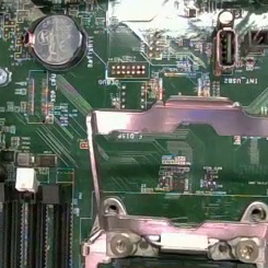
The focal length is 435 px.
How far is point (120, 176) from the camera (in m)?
0.170
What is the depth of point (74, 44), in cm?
16.2
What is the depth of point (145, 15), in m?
0.168
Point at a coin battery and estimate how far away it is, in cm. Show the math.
Location: (58, 42)
Edge pixels: (36, 20), (78, 62)
Size in the image = sqrt((78 - 36)^2 + (62 - 20)^2) = 59 px
Actual size ≈ 2.2 cm
Depth = focal length * actual size / size in the image = 435 * 2.2 / 59 = 16.2 cm
